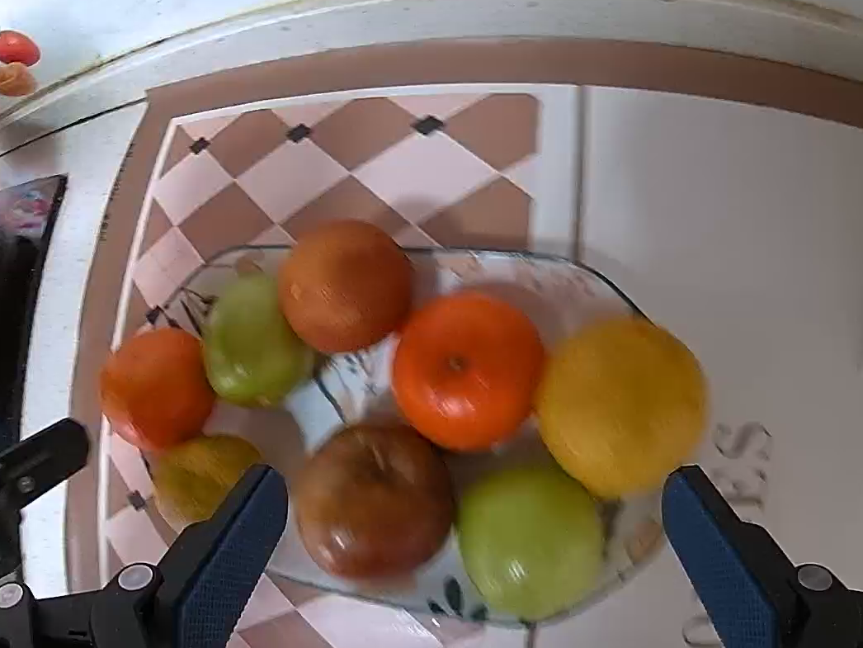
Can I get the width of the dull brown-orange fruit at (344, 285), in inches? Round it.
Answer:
Around 2 inches.
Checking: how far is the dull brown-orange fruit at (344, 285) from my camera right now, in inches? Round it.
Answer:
Around 7 inches.
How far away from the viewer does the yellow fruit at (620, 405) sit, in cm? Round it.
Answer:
Around 15 centimetres.
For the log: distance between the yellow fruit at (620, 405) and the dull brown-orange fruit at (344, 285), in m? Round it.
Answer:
Around 0.10 metres.
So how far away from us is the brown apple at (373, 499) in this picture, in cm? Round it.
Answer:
Around 17 centimetres.
